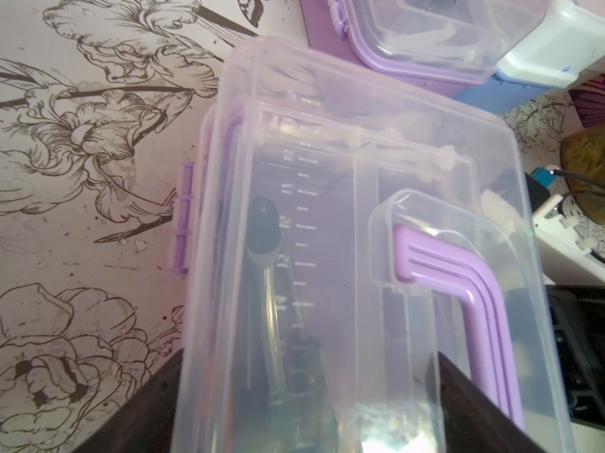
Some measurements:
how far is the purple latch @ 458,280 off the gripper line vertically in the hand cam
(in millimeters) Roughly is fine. 21 mm up.
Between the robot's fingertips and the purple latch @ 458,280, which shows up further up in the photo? The purple latch @ 458,280.
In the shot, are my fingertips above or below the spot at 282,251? Below.
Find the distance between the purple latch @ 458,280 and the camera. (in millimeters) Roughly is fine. ~102 mm.
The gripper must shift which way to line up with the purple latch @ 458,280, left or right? Right.
